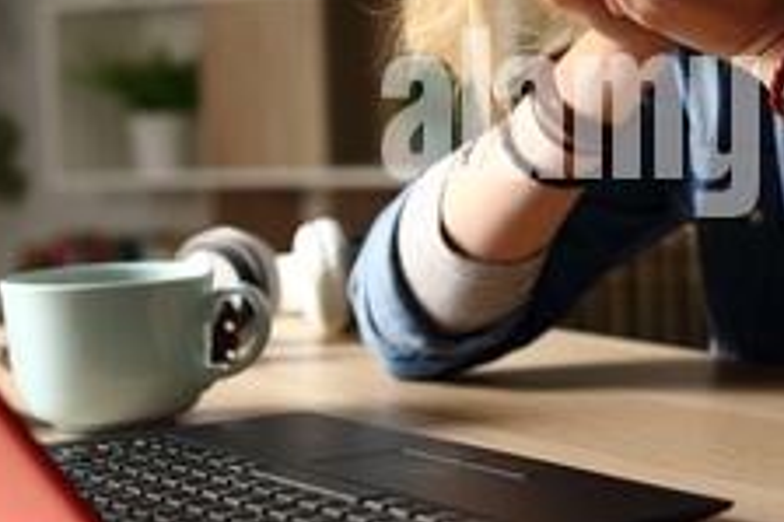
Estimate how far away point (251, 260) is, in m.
1.274
